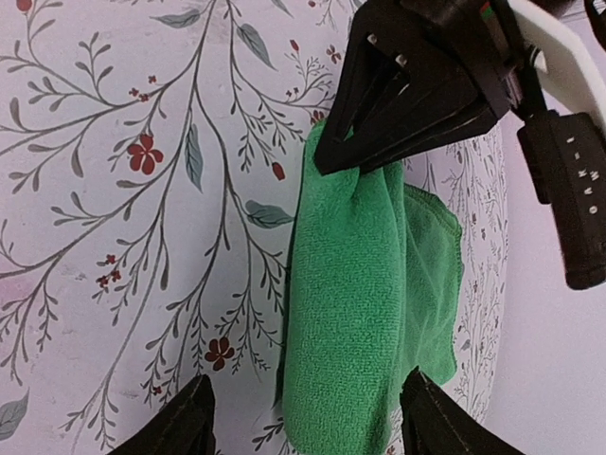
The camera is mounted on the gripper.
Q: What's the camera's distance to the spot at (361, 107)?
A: ~6 inches
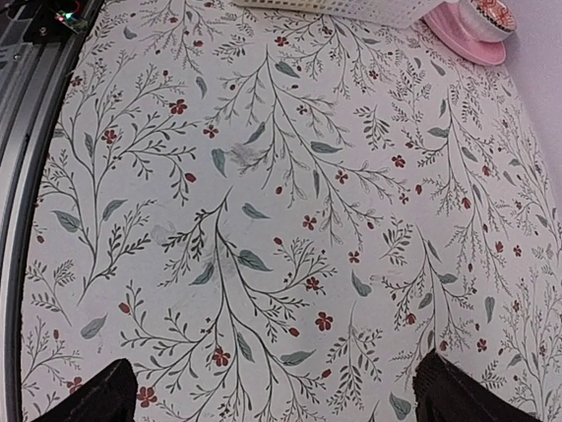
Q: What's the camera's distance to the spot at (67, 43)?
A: ~13 inches
